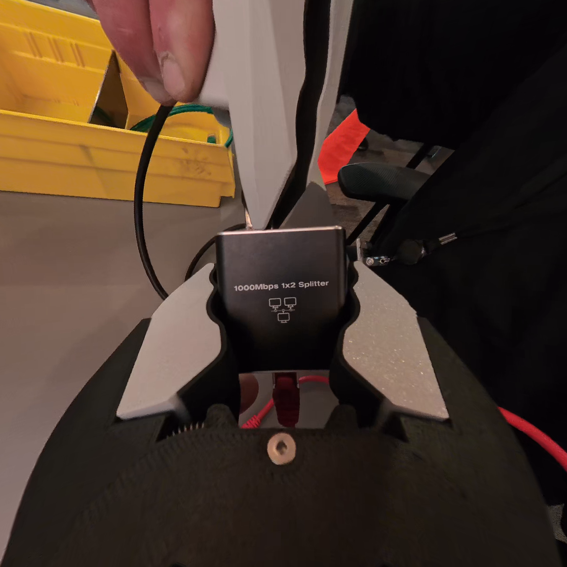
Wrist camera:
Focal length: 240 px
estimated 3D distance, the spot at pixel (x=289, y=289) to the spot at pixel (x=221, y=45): 3.0 inches.
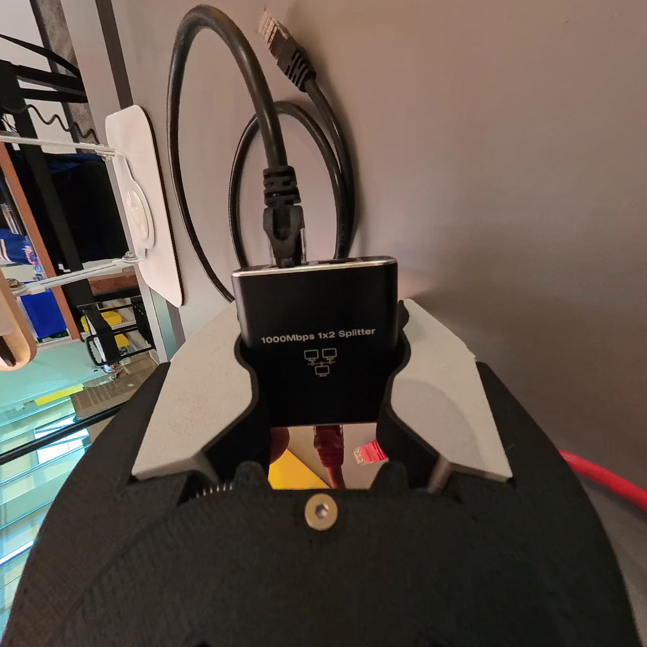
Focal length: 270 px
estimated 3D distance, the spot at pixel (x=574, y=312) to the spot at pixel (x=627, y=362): 0.9 inches.
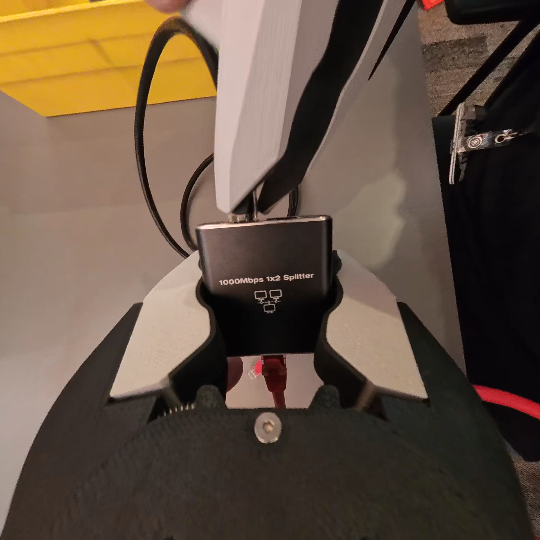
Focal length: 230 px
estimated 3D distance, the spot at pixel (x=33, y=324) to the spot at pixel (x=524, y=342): 19.9 inches.
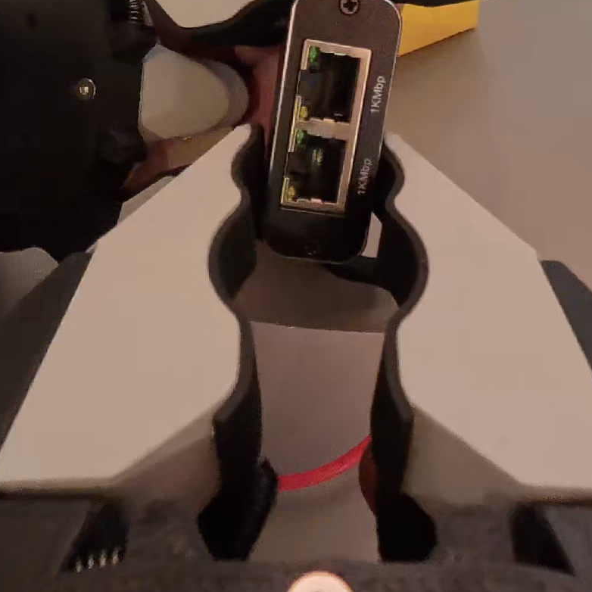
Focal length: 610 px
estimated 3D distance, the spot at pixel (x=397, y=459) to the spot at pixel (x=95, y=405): 1.5 inches.
